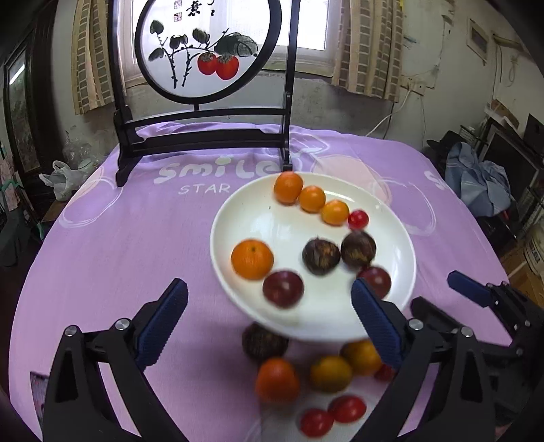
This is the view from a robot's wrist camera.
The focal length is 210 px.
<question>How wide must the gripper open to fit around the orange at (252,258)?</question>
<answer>1.7 in</answer>
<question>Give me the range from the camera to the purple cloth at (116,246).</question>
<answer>9.4 in</answer>
